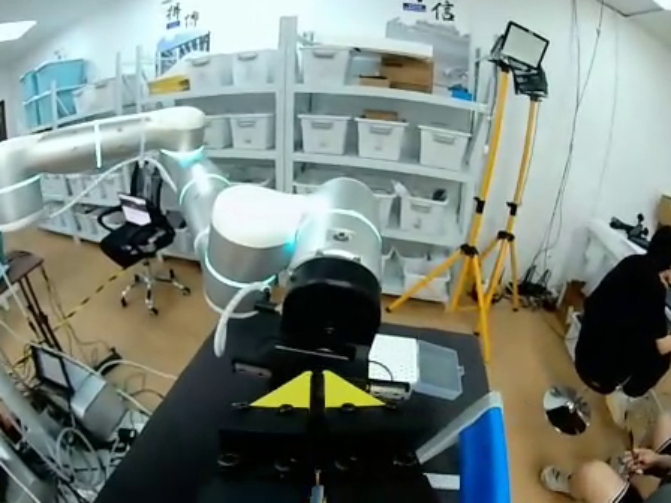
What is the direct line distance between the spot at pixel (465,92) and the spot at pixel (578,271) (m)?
The spot at pixel (578,271) lies at a distance from the spot at pixel (465,92) of about 1.94 m.
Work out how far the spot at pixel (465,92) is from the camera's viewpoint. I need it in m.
From the viewpoint of this photo, the spot at pixel (465,92) is 1.52 m away.
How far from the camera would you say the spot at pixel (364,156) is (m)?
From the viewpoint of this photo, the spot at pixel (364,156) is 1.78 m away.
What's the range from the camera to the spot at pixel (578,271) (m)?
In this image, the depth of the spot at pixel (578,271) is roughly 2.23 m.
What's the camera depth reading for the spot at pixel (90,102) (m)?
The spot at pixel (90,102) lies at roughly 1.90 m from the camera.
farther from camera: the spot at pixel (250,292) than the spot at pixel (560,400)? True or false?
false
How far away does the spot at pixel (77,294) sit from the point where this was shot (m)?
The range from the camera to the spot at pixel (77,294) is 1.92 m.
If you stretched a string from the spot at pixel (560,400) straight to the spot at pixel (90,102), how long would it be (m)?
Taking depth into account, the spot at pixel (560,400) and the spot at pixel (90,102) are 4.11 m apart.
